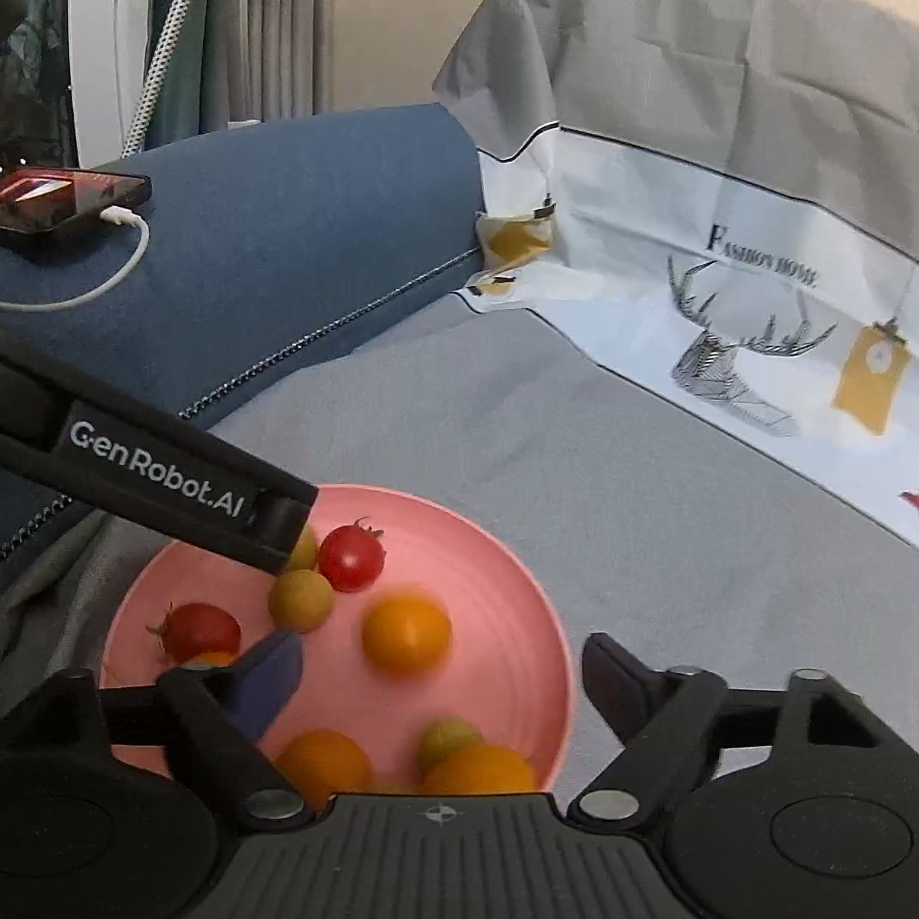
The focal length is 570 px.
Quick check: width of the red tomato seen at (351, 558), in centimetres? Somewhere near 3.2 centimetres.
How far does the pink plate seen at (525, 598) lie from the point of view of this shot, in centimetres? 25.5 centimetres or so.
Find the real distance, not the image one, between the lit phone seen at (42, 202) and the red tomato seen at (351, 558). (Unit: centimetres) About 24.8 centimetres.
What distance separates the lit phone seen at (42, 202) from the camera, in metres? Around 0.206 metres.
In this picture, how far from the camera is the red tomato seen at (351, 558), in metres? Somewhere near 0.260 metres.
